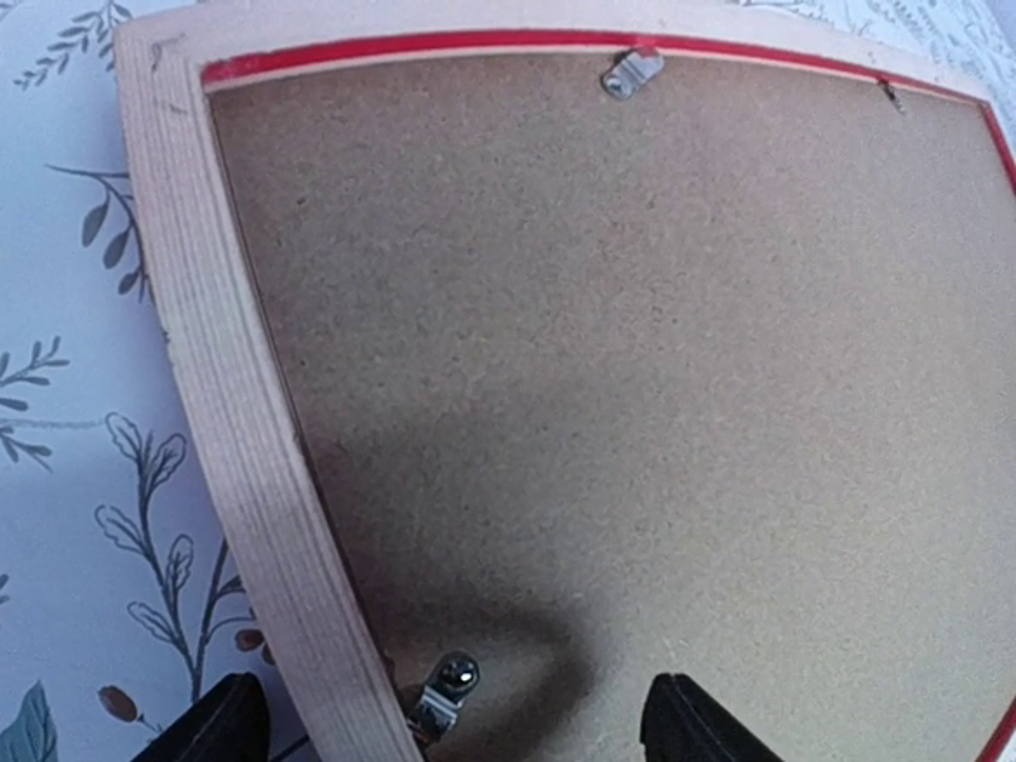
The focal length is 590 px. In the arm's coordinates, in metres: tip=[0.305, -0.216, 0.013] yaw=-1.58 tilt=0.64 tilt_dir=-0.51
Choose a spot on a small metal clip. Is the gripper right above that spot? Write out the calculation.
Small metal clip: at (635, 68)
Where the gripper would land: (445, 698)
Offset right in the image: about 0.049 m
Offset up in the image: about 0.138 m
Image right, in the arm's axes = (cos(yaw), sin(yaw)) = (cos(-1.58), sin(-1.58)) = (-0.009, -1.000)
Image up, in the arm's axes = (-sin(yaw), cos(yaw)) = (1.000, -0.009)
Move = offset right * image right + offset up * image up = 0.049 * (-0.009, -1.000) + 0.138 * (1.000, -0.009) = (0.138, -0.050) m
Goal = tip + move = (0.305, -0.216) + (0.138, -0.050) = (0.443, -0.266) m
Length of the move = sqrt(0.138^2 + (-0.050)^2) = 0.147 m
Lined up (within 0.02 m)? 0.147 >= 0.02, so no
